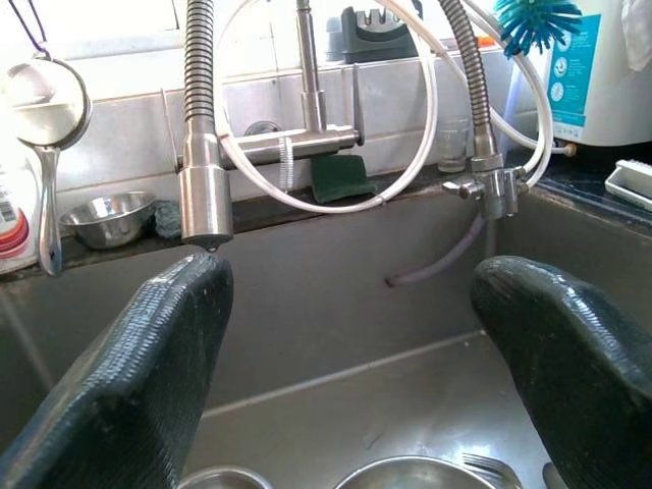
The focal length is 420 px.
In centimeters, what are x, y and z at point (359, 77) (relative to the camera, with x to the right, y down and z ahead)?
(3.0, -17.3, 42.3)

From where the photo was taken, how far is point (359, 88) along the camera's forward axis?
0.42 meters

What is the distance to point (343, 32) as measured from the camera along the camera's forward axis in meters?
0.46

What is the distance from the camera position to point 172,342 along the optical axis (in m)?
0.07

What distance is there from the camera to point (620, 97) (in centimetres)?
37.1

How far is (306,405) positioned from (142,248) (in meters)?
0.25

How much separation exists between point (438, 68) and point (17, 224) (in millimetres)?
433

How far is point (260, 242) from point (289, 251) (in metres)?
0.03

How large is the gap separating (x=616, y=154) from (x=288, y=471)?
451mm

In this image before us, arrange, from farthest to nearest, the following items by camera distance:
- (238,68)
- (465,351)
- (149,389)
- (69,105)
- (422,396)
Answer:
(465,351) > (422,396) > (238,68) > (69,105) > (149,389)

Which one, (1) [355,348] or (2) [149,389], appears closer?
(2) [149,389]

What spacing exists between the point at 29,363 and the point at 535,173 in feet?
1.58

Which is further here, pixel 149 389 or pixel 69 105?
pixel 69 105

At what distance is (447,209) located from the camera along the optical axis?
0.45 metres

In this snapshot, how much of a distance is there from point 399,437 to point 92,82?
0.47m

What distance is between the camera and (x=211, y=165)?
18.4 centimetres

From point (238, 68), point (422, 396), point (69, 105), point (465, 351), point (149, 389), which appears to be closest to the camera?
point (149, 389)

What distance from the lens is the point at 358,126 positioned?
16.37 inches

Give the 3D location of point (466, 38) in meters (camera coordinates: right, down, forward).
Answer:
(0.098, -0.149, 0.292)

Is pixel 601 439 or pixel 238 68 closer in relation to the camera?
pixel 601 439

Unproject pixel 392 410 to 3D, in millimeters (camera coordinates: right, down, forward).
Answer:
(68, 183, 445)

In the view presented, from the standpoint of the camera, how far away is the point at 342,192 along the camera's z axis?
41.5 centimetres

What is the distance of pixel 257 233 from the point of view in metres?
0.40
